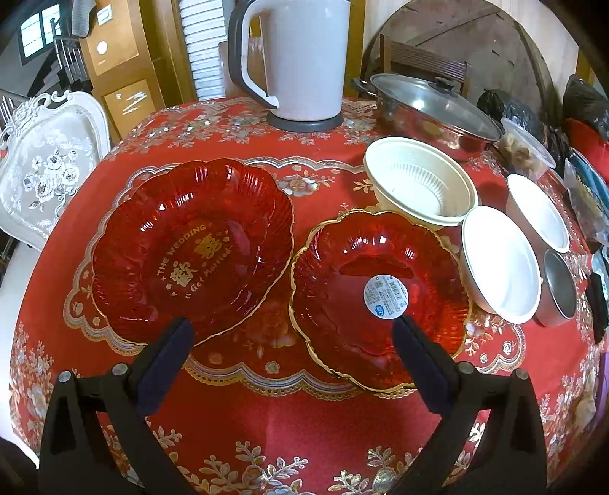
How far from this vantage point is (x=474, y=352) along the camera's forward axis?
6.32 inches

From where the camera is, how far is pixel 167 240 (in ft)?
0.775

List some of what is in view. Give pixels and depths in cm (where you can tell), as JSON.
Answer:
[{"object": "white electric kettle", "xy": [305, 57], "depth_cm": 25.3}, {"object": "lidded steel pot", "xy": [430, 110], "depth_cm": 36.8}, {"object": "round sticker", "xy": [381, 293], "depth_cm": 20.0}, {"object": "ornate white chair", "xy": [46, 171]}, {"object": "small steel cup", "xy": [560, 289]}, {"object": "cream ribbed bowl", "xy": [419, 187], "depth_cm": 27.8}]

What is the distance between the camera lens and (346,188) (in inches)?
10.88

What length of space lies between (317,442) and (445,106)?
1.935 ft

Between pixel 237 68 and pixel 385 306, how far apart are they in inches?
13.54

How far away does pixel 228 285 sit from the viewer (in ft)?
0.684

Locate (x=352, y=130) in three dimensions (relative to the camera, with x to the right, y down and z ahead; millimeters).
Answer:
(104, -207, 362)

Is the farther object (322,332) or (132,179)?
(132,179)

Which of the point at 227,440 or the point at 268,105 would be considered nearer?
the point at 227,440

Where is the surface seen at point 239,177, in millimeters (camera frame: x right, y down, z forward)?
(-54, -73, 226)

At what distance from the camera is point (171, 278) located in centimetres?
21.2

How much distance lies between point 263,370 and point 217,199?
178 mm

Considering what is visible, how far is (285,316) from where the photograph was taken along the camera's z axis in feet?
0.633

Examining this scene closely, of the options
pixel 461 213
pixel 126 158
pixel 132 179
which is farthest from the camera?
pixel 126 158

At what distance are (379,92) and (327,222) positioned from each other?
266 millimetres

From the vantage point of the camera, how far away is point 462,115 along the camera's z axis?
0.337 meters

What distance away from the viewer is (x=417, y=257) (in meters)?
0.208
